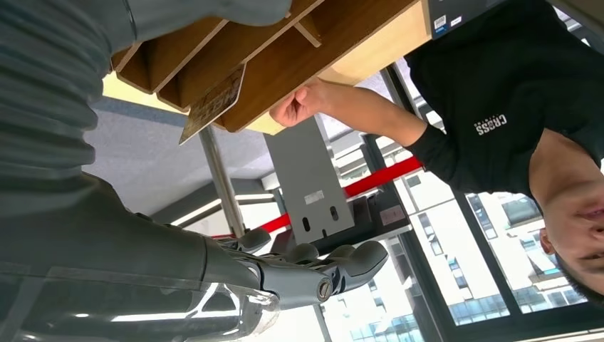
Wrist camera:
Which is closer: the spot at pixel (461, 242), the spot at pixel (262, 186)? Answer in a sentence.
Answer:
Between the spot at pixel (461, 242) and the spot at pixel (262, 186), the one that comes first in depth is the spot at pixel (461, 242).
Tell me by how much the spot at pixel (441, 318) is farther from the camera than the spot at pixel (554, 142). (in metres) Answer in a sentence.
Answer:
The difference in camera distance, the spot at pixel (441, 318) minus the spot at pixel (554, 142), is 2.45 m.
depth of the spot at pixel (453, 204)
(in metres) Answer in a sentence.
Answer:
The distance between the lens and the spot at pixel (453, 204) is 3.23 m.
